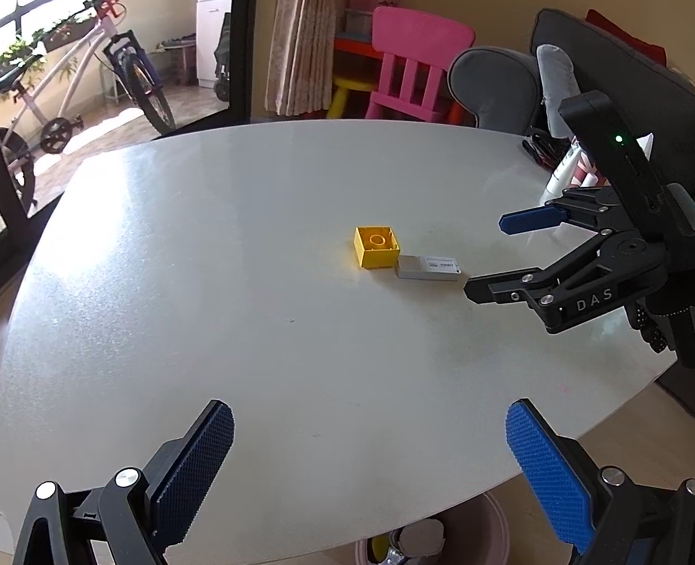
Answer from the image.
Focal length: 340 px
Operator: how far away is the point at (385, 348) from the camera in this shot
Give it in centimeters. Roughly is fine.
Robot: 24 centimeters.
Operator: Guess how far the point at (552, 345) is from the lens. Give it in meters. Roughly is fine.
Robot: 0.26 meters.
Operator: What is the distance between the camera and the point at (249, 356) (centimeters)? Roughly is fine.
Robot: 23 centimeters.
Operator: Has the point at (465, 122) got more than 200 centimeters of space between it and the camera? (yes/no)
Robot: No.
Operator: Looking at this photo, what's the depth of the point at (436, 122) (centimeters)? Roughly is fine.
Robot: 113 centimeters.
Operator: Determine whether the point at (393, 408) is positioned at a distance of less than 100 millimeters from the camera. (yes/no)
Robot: No.
